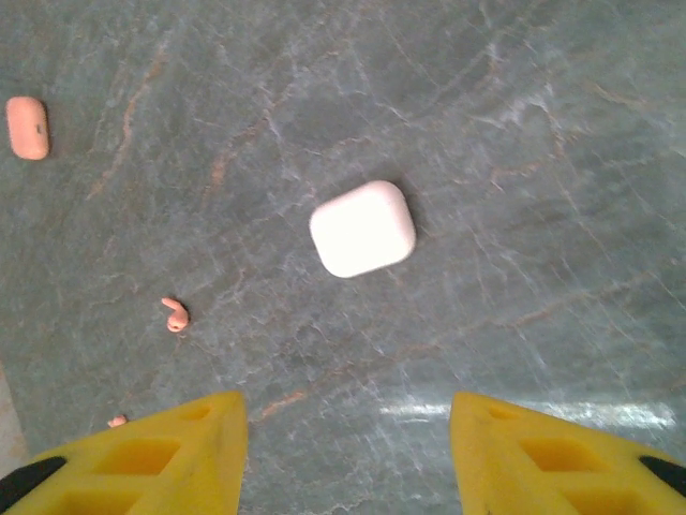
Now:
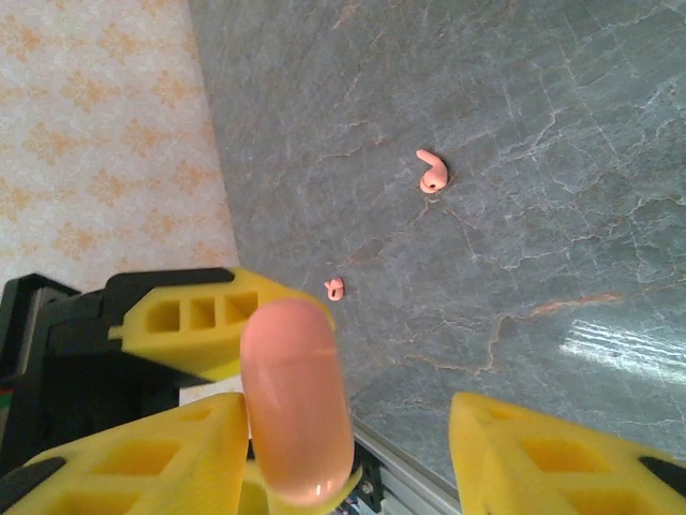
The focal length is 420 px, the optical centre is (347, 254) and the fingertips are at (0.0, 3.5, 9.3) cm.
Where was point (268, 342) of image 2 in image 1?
out of view
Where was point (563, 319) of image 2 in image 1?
[280, 416]
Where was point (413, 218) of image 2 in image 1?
[171, 351]
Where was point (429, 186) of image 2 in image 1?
[173, 327]
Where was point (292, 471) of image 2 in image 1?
out of view
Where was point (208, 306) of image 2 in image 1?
out of view
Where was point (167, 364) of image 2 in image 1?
out of view
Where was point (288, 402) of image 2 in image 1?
out of view
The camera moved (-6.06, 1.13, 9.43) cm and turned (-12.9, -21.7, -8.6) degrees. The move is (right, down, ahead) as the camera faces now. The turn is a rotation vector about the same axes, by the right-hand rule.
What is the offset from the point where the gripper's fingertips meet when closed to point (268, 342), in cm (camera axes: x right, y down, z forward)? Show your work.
Same point in image 1: out of view, so can't triangulate
Depth ≈ 9.1 cm
Right of the camera = (x - centre x) * depth / focal length = (268 - 347) * 9.1 / 420 = -1.7 cm
Down from the camera = (y - centre y) * depth / focal length = (342 - 254) * 9.1 / 420 = 1.9 cm
Offset = (right, down, depth) - fingertips = (-1.7, 1.9, 9.1) - (0.0, 3.5, 9.3) = (-1.7, -1.6, -0.2) cm
Between the fingers? maybe
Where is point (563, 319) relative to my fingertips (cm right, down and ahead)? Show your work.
Same point in image 1: (280, 416)
Lens distortion: small
Corrected for the turn = (280, 416) rotated by (12.9, 21.7, 8.6) degrees = (425, 315)
Parallax in x = 425 - 563 = -138 px
Pixels from centre = 425 - 347 = 78 px
Depth = (focal length * move right - pixels from centre * move ahead) / parallax = (420 * (-6.06) - 78 * 9.43) / (-138) = (-2545.2 - 735.54) / (-138) = -3280.74 / (-138) = 23.8 cm
Right of the camera = (x - centre x) * depth / focal length = (563 - 347) * 23.8 / 420 = 12.2 cm
Down from the camera = (y - centre y) * depth / focal length = (319 - 254) * 23.8 / 420 = 3.7 cm
Offset = (right, down, depth) - fingertips = (12.2, 3.7, 23.8) - (0.0, 3.5, 9.3) = (12.2, 0.2, 14.5) cm
Between the fingers? no
